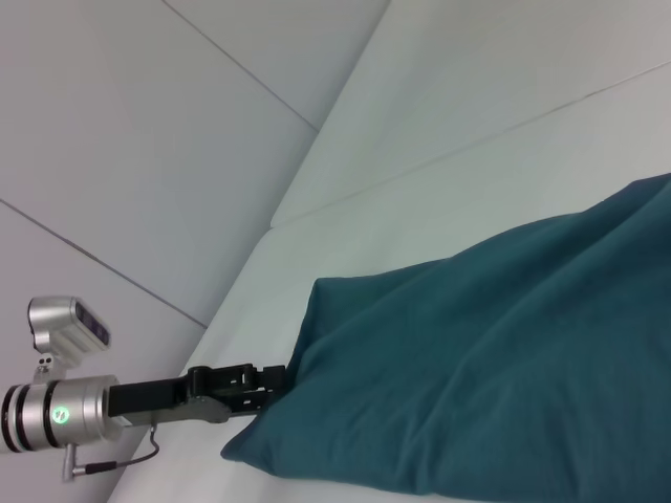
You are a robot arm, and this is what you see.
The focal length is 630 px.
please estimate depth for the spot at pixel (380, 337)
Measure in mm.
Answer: Depth: 520 millimetres.
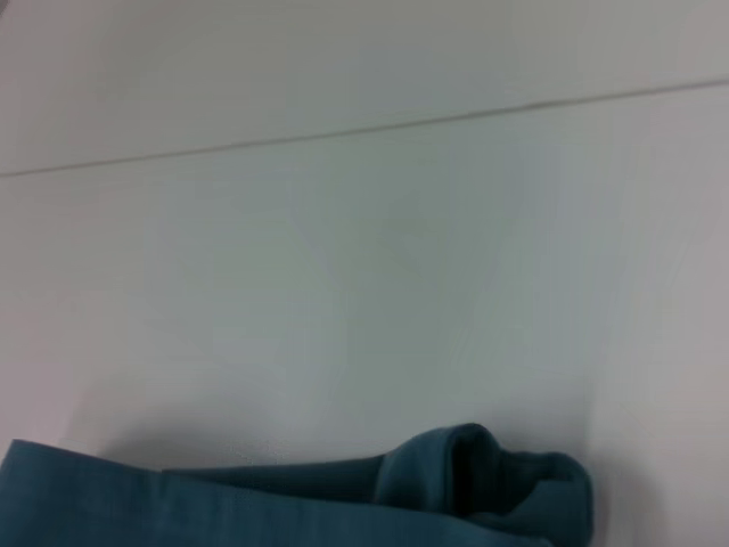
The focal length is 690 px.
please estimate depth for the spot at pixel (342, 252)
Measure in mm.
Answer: Depth: 339 millimetres.
